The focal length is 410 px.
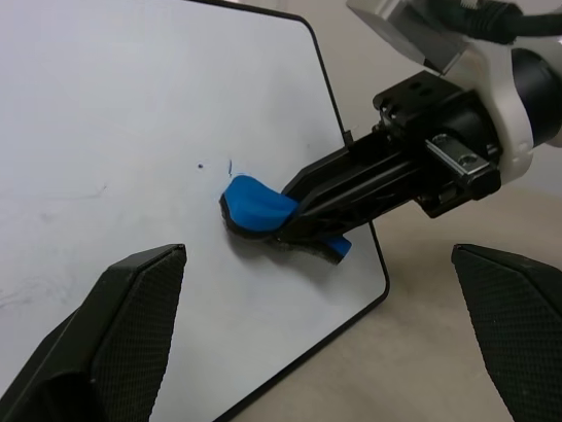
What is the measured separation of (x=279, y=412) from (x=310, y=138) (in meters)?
0.160

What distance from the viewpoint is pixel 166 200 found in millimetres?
183

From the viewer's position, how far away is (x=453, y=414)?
0.193 metres

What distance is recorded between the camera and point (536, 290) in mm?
71

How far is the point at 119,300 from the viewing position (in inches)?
2.66

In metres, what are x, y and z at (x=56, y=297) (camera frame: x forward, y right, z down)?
(0.144, -0.081, 0.031)

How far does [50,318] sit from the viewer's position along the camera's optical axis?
0.141m

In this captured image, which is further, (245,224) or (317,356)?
(317,356)

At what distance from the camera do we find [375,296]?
0.271 metres

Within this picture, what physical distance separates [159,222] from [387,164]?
106mm

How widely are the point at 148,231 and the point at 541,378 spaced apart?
14.7 cm

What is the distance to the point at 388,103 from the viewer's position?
0.643 feet

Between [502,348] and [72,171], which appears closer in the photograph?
[502,348]

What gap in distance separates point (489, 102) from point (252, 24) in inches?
5.77

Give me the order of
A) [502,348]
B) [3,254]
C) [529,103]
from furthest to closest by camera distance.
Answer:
1. [529,103]
2. [3,254]
3. [502,348]

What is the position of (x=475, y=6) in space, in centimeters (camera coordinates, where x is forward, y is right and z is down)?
(13.0, 6.1, -6.5)

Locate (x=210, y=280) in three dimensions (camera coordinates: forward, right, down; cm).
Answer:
(18.8, -3.3, 3.2)

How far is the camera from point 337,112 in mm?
289

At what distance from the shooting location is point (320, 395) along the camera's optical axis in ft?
0.659

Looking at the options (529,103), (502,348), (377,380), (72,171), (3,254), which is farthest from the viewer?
(377,380)

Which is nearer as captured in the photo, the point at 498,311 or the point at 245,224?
the point at 498,311

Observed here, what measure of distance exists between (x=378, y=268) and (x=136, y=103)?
0.610ft

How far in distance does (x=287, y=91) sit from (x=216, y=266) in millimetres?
125
